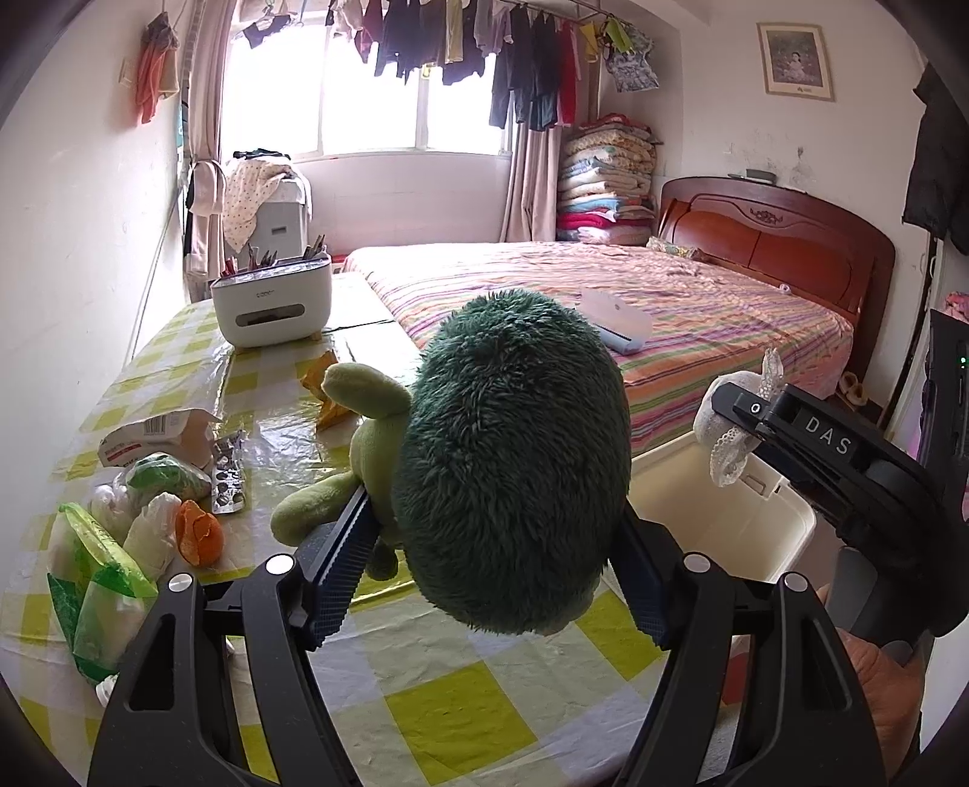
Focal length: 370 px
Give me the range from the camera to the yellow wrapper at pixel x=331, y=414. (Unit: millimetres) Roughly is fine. Approx. 347 millimeters
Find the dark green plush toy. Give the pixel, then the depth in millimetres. x=511, y=461, 80 millimeters
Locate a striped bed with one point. x=665, y=315
